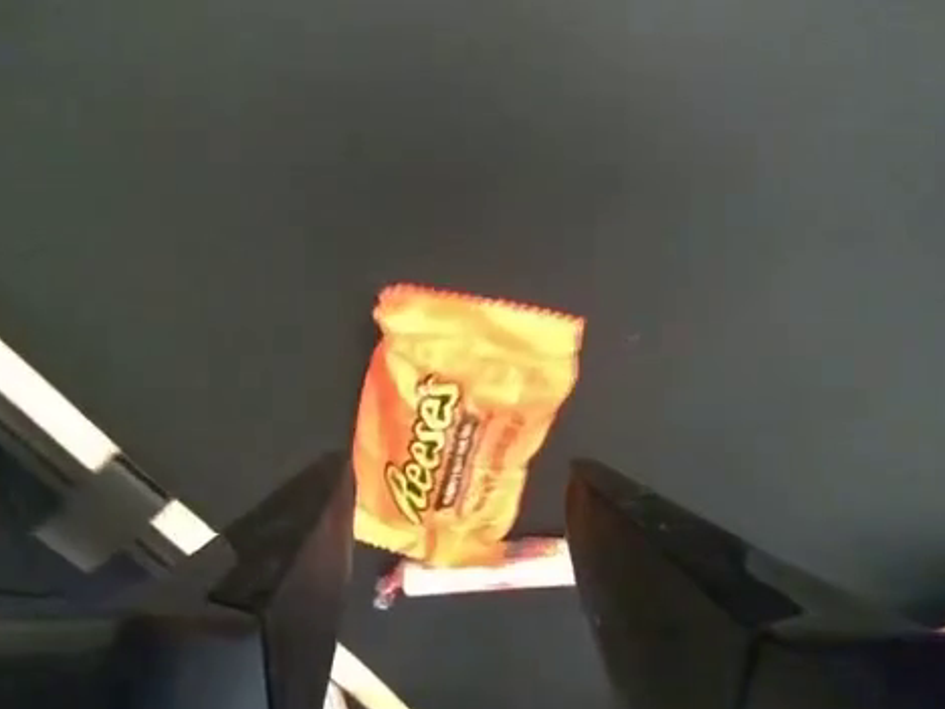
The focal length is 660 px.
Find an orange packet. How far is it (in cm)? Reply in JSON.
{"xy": [463, 449], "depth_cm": 17.6}
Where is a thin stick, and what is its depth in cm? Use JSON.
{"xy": [467, 576], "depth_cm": 20.1}
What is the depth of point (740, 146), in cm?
14.5
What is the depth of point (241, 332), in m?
0.19
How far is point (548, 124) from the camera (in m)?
0.15
